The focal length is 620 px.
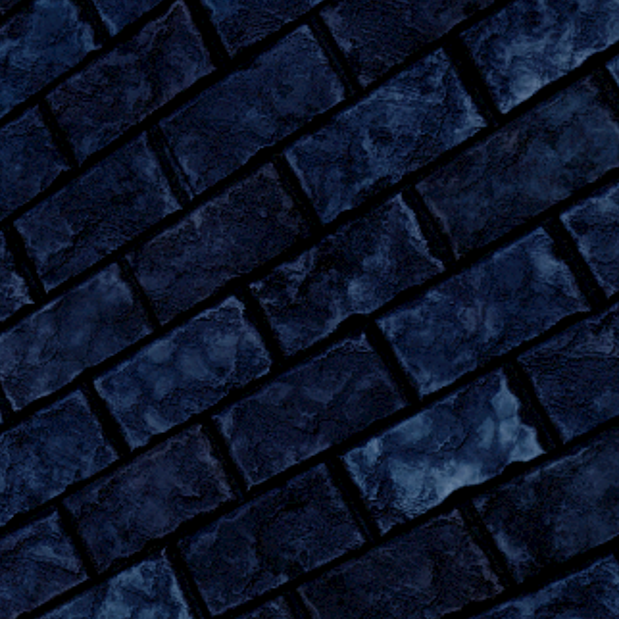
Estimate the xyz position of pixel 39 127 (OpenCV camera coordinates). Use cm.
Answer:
(-55, -36, 139)

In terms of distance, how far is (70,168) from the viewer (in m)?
1.36

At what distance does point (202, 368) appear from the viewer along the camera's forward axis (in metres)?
1.23

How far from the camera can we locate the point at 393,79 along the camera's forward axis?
1.21m

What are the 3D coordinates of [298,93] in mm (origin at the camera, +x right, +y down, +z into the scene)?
(-14, -398, 1254)

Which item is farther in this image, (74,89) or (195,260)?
(74,89)

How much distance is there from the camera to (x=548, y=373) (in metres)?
1.06

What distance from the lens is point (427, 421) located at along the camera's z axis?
110cm

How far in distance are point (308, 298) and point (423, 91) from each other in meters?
0.43

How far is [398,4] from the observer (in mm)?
1229

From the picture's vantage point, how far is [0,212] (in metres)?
1.39

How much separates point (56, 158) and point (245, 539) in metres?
0.87

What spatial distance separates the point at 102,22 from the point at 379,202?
692mm

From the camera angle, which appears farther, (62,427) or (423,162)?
(62,427)

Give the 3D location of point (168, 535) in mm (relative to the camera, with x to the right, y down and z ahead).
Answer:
(-281, 457, 1195)

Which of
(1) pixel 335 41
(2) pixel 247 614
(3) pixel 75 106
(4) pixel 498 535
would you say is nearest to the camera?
(4) pixel 498 535

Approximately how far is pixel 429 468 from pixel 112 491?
0.64 meters

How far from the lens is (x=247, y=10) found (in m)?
1.31

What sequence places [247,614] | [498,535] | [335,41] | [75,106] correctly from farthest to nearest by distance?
[75,106] > [335,41] > [247,614] > [498,535]

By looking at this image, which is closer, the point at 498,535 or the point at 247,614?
the point at 498,535

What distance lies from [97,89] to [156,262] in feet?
1.24

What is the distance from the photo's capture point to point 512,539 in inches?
40.7

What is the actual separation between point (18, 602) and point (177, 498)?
0.43 metres
